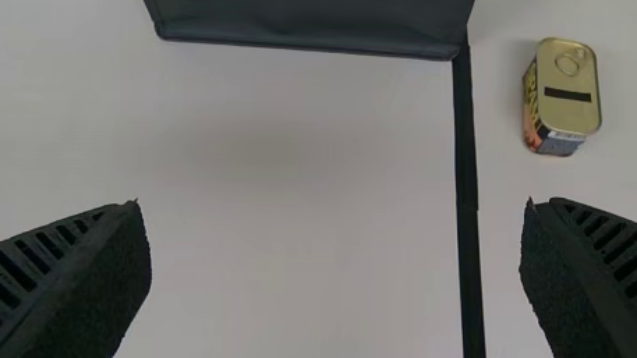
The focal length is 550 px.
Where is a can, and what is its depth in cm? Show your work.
Location: (561, 89)
Endpoints: (562, 39), (562, 155)
Size in pixels = 155 - 39 = 116 px
True size ≈ 10.8 cm
Distance = focal length · true size / size in pixels = 550 · 10.8 / 116 = 51.2 cm
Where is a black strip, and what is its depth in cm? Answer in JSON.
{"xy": [462, 68], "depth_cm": 54.0}
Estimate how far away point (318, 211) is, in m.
0.46
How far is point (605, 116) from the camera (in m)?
0.53
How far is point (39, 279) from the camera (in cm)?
8.5
